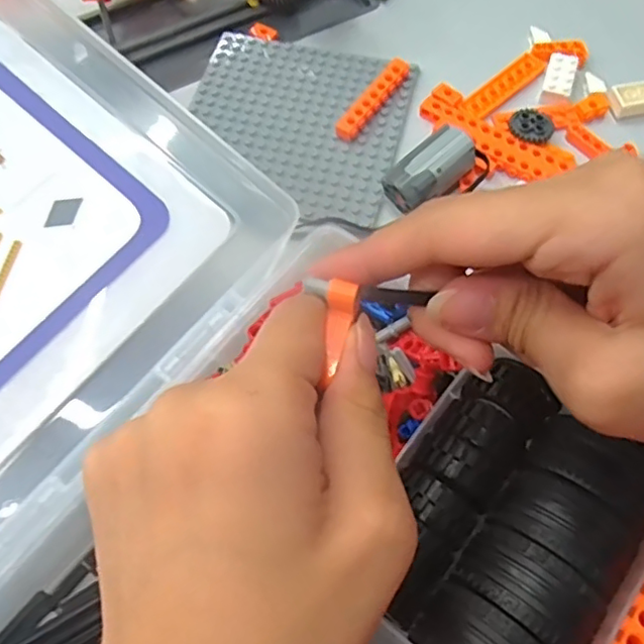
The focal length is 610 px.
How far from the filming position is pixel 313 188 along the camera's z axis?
0.34 metres

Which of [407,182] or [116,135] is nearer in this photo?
[116,135]

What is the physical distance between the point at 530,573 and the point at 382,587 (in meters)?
0.06

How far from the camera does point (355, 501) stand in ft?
0.47

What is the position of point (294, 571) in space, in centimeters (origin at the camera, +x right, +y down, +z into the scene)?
(-0.6, 5.5, 13.4)

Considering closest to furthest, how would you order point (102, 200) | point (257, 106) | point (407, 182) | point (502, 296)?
point (502, 296) → point (102, 200) → point (407, 182) → point (257, 106)

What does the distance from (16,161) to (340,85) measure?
0.20 meters

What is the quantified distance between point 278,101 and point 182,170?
0.14 meters

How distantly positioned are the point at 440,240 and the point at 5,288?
0.535ft

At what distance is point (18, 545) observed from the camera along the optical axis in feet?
0.65

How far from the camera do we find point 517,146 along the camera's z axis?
1.122ft

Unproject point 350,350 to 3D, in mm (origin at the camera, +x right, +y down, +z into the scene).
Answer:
(8, 8, 176)

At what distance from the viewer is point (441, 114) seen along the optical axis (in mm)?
355

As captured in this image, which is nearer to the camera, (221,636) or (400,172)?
(221,636)

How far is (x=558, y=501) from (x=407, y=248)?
9.0cm

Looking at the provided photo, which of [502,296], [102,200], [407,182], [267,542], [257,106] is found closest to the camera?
[267,542]

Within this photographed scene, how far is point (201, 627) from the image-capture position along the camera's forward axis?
5.25 inches

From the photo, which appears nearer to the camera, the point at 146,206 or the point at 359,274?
the point at 359,274

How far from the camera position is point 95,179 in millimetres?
243

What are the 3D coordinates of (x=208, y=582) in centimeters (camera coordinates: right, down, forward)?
(-2.5, 5.7, 13.4)

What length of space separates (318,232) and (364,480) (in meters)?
0.12

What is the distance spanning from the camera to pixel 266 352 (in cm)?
14.9

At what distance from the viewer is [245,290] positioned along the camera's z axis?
236mm
